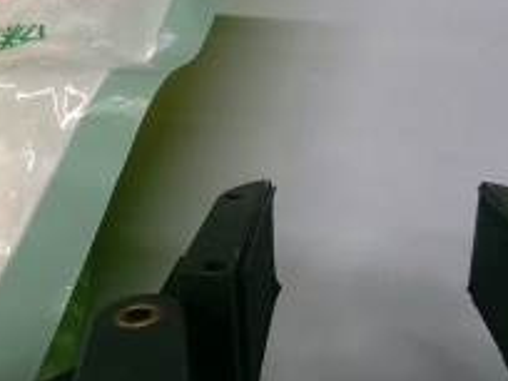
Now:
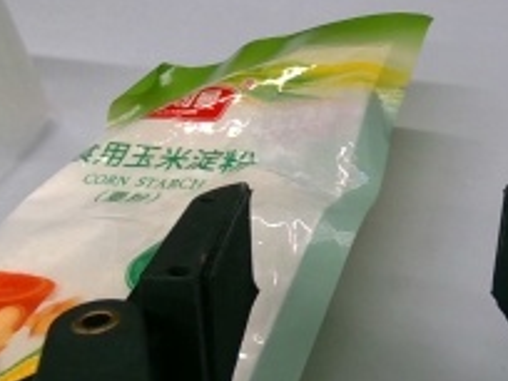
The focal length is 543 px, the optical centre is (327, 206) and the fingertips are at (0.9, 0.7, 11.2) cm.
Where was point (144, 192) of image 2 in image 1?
out of view
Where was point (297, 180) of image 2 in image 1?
[95, 50]
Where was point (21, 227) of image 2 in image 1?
out of view
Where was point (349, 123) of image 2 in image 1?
out of view
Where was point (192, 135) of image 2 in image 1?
out of view
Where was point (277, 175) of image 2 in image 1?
[70, 47]
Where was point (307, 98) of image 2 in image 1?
out of view
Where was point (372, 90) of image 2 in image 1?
out of view
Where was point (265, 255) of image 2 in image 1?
[20, 131]
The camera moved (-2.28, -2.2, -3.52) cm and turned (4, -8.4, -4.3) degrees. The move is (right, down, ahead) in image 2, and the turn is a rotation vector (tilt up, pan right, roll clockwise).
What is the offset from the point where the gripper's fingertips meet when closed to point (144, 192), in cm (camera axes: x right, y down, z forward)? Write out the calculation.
Match in image 1: out of view, so can't triangulate
Estimated depth ~ 17.8 cm
Right of the camera = (x - centre x) * depth / focal length = (144 - 327) * 17.8 / 543 = -6.0 cm
Down from the camera = (y - centre y) * depth / focal length = (192 - 206) * 17.8 / 543 = -0.5 cm
Offset = (right, down, depth) - fingertips = (-6.0, -0.5, 17.8) - (0.9, 0.7, 11.2) = (-6.9, -1.2, 6.6) cm
Between the fingers? no
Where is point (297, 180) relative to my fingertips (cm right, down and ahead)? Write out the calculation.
Match in image 1: (95, 50)
Lens distortion: small
Corrected for the turn = (95, 50) rotated by (-4, 8.4, 4.3) degrees = (197, 84)
Parallax in x = 197 - 297 = -100 px
Pixels from centre = 197 - 327 = -130 px
Depth = (focal length * move right - pixels from centre * move ahead) / parallax = (543 * (-2.28) - (-130) * (-3.52)) / (-100) = (-1238.04 - 457.6) / (-100) = -1695.64 / (-100) = 17.0 cm
Right of the camera = (x - centre x) * depth / focal length = (297 - 327) * 17.0 / 543 = -0.9 cm
Down from the camera = (y - centre y) * depth / focal length = (180 - 206) * 17.0 / 543 = -0.8 cm
Offset = (right, down, depth) - fingertips = (-0.9, -0.8, 17.0) - (0.9, 0.7, 11.2) = (-1.8, -1.5, 5.8) cm
Between the fingers? no
